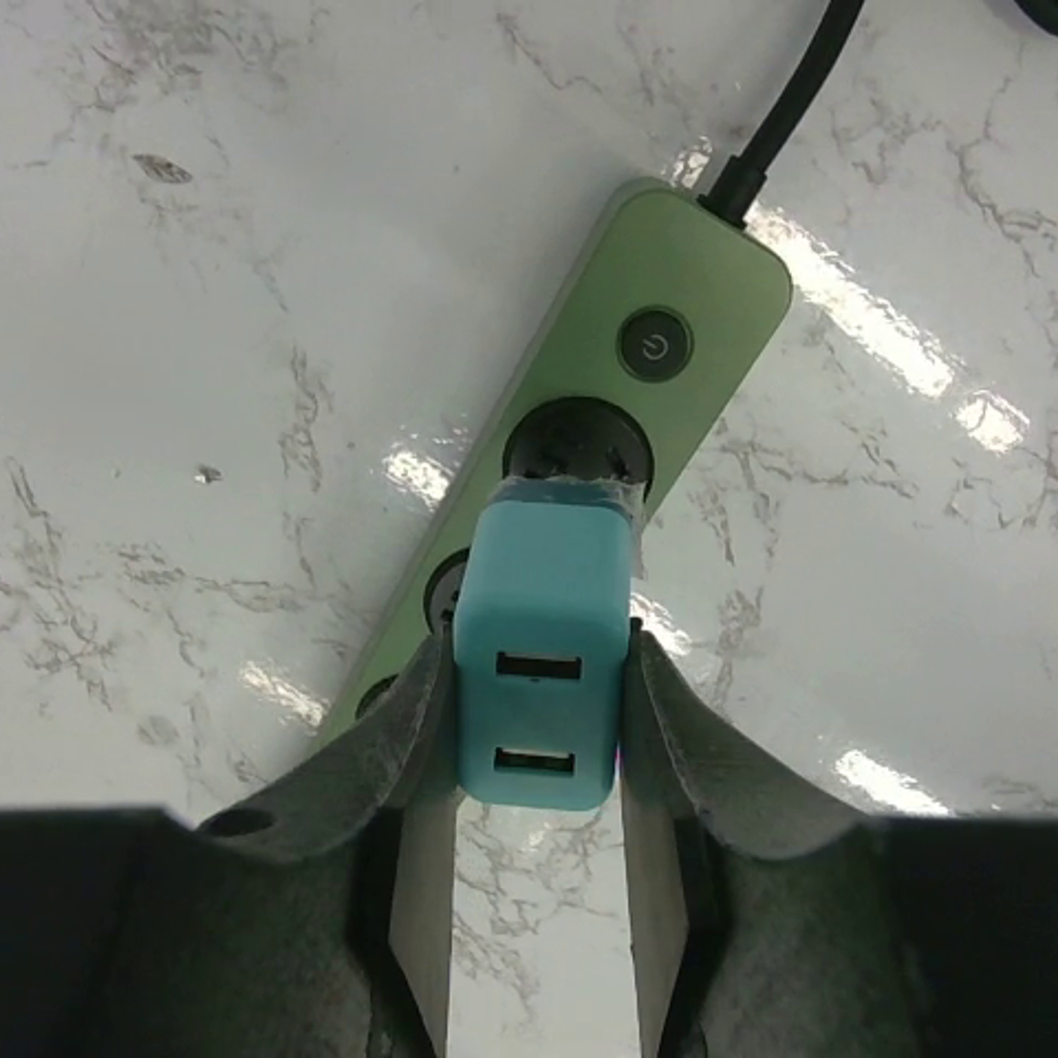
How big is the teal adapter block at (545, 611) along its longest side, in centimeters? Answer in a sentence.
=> From one end to the other, the teal adapter block at (545, 611) is roughly 5.7 centimeters.
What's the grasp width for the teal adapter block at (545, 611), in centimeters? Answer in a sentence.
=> The span of the teal adapter block at (545, 611) from edge to edge is 2.6 centimeters.
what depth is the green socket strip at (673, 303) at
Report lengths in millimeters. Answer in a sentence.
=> In this image, the depth of the green socket strip at (673, 303) is roughly 194 millimeters.
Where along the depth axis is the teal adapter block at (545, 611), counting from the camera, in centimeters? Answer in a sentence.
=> In camera coordinates, the teal adapter block at (545, 611) has a depth of 12.6 centimeters.
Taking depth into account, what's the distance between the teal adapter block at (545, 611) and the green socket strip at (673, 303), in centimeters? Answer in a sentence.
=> The distance of the teal adapter block at (545, 611) from the green socket strip at (673, 303) is about 9.7 centimeters.
